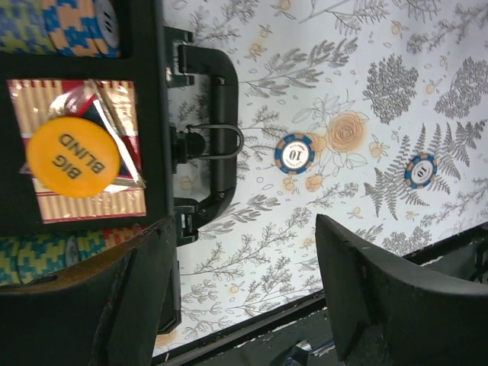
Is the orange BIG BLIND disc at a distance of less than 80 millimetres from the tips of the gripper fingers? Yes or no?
No.
